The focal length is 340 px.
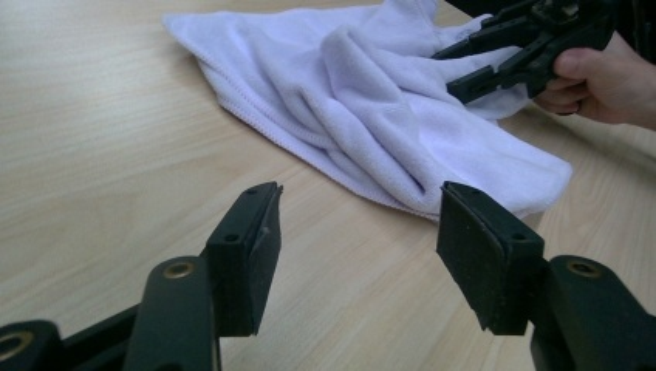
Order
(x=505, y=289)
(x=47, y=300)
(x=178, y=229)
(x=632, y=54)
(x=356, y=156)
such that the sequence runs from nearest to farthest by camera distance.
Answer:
1. (x=505, y=289)
2. (x=47, y=300)
3. (x=178, y=229)
4. (x=356, y=156)
5. (x=632, y=54)

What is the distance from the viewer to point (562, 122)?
0.371 metres

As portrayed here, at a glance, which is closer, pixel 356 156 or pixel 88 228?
pixel 88 228

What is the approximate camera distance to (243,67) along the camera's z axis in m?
0.231

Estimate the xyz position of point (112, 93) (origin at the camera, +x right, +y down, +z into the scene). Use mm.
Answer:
(-131, -56, 202)

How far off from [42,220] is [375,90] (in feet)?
0.608

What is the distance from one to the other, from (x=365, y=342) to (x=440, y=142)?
0.472 feet

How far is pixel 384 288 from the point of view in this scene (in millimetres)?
173

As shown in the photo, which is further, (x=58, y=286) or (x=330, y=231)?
(x=330, y=231)

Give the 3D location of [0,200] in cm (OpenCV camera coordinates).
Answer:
(-14.1, 0.6, 14.3)

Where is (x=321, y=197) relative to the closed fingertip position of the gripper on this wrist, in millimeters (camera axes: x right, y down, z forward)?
(-14, -1, 86)

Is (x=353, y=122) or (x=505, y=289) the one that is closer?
(x=505, y=289)

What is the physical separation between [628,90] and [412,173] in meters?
0.236

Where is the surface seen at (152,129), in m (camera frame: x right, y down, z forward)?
(-0.102, -0.033, 0.193)

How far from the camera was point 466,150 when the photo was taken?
0.754ft

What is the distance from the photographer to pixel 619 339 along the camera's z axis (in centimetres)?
5.0

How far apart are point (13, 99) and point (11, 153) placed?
4.0 centimetres

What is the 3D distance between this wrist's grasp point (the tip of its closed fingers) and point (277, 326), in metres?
0.070

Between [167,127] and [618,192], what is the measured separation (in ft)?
1.249

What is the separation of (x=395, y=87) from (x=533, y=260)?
0.165 meters

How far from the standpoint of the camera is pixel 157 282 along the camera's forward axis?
0.063 m

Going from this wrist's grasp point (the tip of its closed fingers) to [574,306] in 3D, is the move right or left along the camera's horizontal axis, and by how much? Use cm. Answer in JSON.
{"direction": "right", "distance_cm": 3.2}

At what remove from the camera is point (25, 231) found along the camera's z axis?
0.139 meters

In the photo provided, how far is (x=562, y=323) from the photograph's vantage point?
5.7 centimetres

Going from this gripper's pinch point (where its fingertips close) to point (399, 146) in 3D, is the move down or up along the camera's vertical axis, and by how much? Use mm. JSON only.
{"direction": "up", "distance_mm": 31}

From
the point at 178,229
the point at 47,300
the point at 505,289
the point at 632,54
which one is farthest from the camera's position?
the point at 632,54

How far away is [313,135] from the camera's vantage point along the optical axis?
0.218 m
